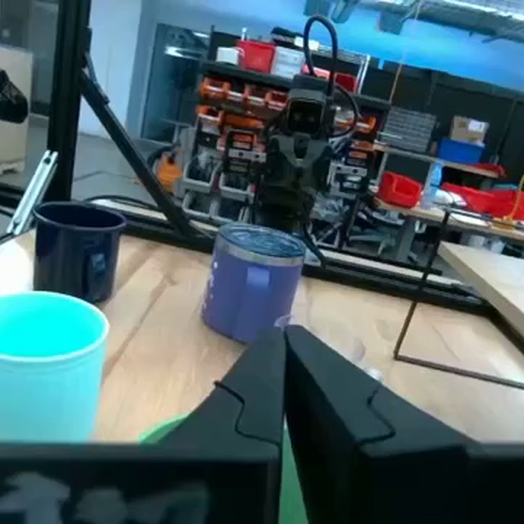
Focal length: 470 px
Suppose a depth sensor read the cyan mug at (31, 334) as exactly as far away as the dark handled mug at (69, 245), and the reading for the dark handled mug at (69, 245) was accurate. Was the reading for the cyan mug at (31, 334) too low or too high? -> too high
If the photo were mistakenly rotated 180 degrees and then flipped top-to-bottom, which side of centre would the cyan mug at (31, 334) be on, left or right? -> right
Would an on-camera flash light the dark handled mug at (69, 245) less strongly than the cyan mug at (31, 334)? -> yes
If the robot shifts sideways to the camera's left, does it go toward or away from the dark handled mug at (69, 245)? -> toward
